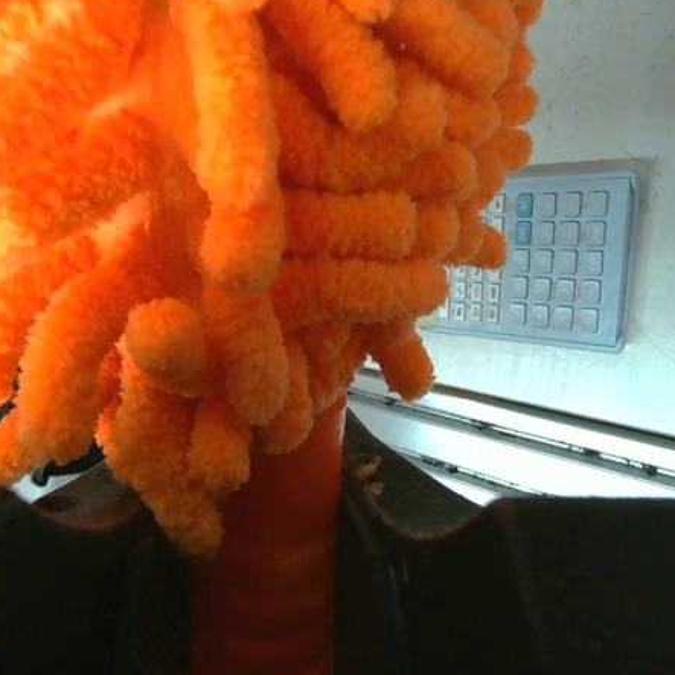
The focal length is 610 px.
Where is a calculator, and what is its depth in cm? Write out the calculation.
Pixel: (559, 290)
Opposite edges: (520, 340), (538, 175)
Apparent span = √((538 - 520)² + (340 - 175)²) = 166 px
Real span ≈ 7.9 cm
Depth = focal length · real span / apparent span = 610 · 7.9 / 166 = 29.0 cm
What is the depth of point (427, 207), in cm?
7.9
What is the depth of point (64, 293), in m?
0.069
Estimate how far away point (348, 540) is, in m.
0.084
